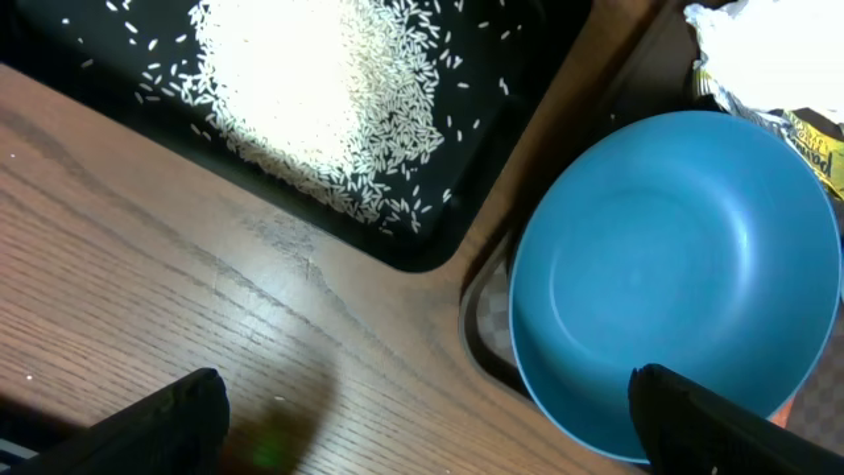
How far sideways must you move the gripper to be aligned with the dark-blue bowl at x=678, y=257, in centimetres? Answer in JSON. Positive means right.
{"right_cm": 16.9}
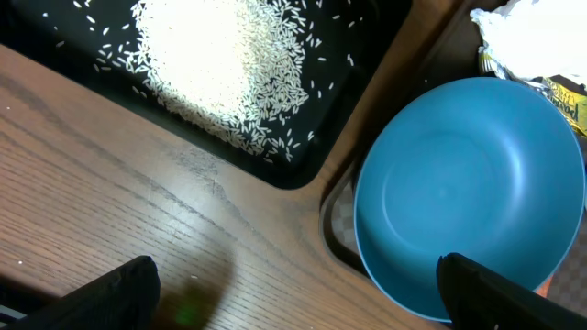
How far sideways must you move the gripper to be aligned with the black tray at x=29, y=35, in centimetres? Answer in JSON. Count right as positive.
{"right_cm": -19.9}
